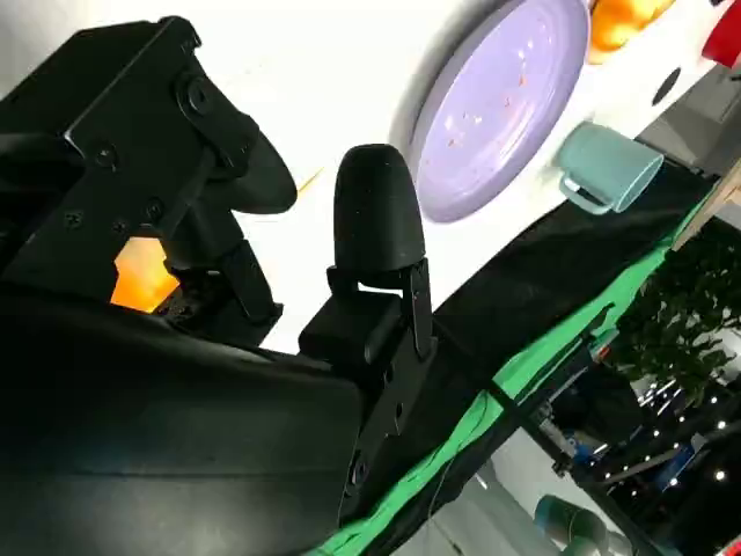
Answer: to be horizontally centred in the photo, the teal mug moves left.
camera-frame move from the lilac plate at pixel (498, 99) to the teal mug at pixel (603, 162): 159 mm to the right, 15 mm down and 139 mm forward
